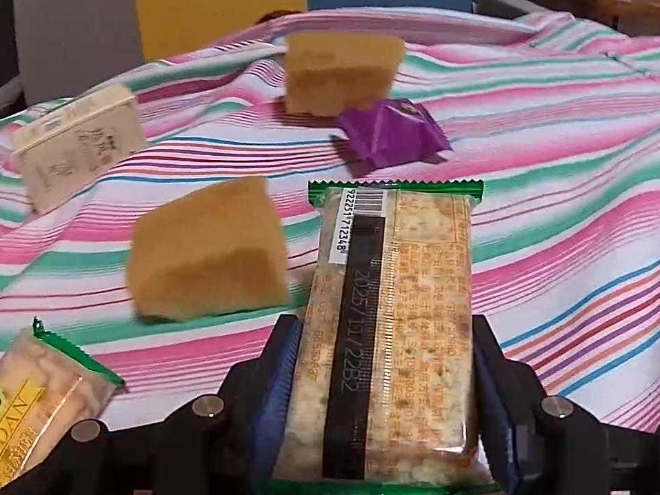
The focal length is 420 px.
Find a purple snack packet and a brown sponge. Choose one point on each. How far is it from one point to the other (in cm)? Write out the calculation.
Purple snack packet: pixel (387, 133), depth ≈ 23.7 cm
Brown sponge: pixel (207, 251), depth ≈ 15.9 cm
Gap in the image plane ≈ 9.5 cm
Depth gap = 23.7 - 15.9 = 7.8 cm
Straight-line distance = √(gap in the image plane² + depth gap²) = √(9.5² + 7.8²) = 12.3 cm
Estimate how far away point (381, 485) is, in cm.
8.1
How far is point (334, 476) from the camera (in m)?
0.082
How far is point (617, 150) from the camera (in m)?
0.255
